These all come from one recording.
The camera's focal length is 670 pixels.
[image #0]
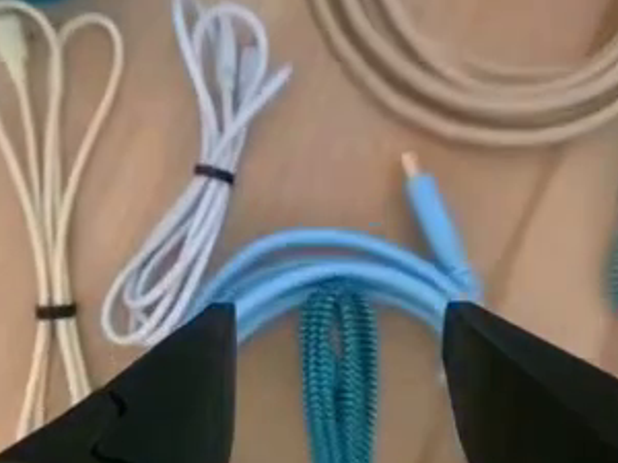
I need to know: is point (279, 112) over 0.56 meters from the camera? no
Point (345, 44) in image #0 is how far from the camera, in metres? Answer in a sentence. As far as I can tell, point (345, 44) in image #0 is 0.242 meters from the camera.
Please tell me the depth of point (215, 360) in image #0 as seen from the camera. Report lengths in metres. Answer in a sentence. The distance from the camera to point (215, 360) in image #0 is 0.084 meters.
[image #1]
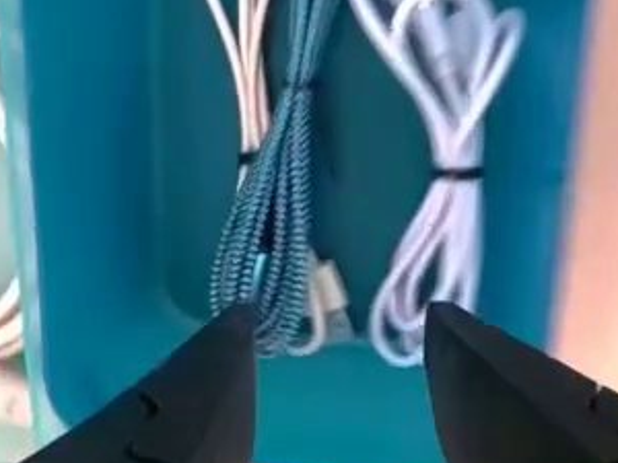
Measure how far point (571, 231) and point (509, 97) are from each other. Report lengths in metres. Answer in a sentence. Point (571, 231) and point (509, 97) sit about 0.052 meters from each other.
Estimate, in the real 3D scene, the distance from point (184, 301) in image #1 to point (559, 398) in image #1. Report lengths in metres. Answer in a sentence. The estimated distance from point (559, 398) in image #1 to point (184, 301) in image #1 is 0.172 meters.
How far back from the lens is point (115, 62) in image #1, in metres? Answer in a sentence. Point (115, 62) in image #1 lies at roughly 0.186 meters from the camera.
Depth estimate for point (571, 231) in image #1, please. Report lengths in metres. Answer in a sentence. From the lens, point (571, 231) in image #1 is about 0.212 meters away.
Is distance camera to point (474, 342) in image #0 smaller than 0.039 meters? no
